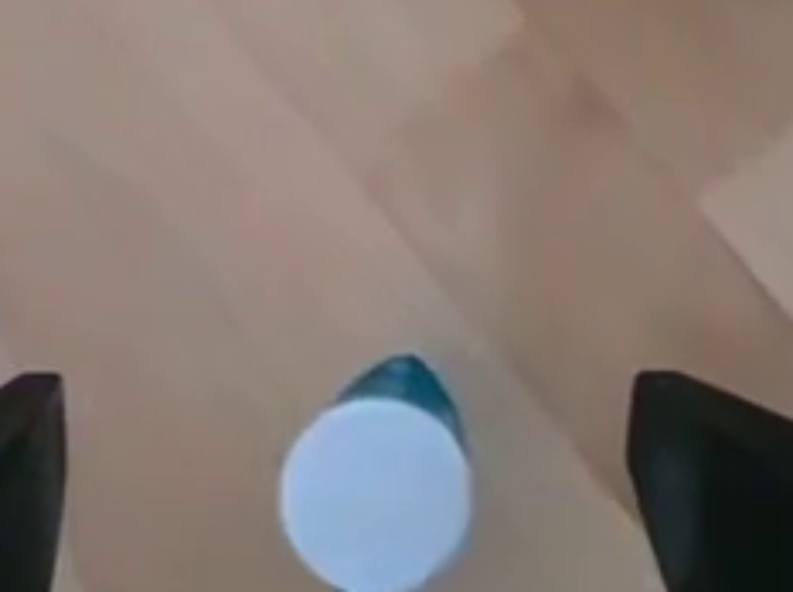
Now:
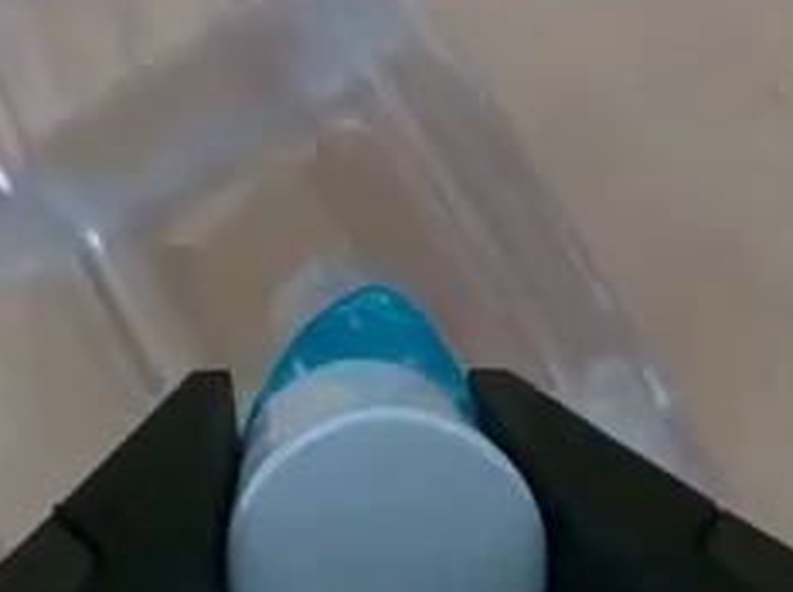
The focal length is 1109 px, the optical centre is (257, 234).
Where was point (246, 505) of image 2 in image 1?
moved
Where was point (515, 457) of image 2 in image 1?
on the gripper
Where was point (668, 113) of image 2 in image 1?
[39, 59]
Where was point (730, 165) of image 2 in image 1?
[86, 93]
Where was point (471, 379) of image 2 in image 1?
on the gripper
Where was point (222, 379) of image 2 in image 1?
on the gripper
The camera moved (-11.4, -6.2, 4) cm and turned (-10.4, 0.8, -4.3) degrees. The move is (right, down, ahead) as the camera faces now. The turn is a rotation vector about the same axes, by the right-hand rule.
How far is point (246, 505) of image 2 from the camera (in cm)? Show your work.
Match in image 1: it moved, so can't triangulate
Depth by eye ~ 7.8 cm
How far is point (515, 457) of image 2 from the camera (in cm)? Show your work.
Match in image 1: it moves with the camera, so can't triangulate
Depth by eye ~ 8.6 cm
